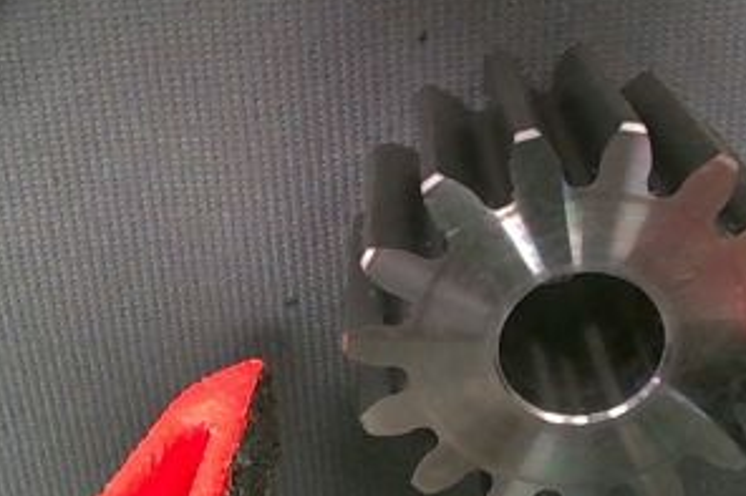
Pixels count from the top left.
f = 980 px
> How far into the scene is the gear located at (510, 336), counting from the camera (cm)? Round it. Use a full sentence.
Relative to the camera, the gear located at (510, 336) sits at a depth of 9 centimeters.
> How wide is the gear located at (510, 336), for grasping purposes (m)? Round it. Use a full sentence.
The width across the gear located at (510, 336) works out to 0.04 meters.
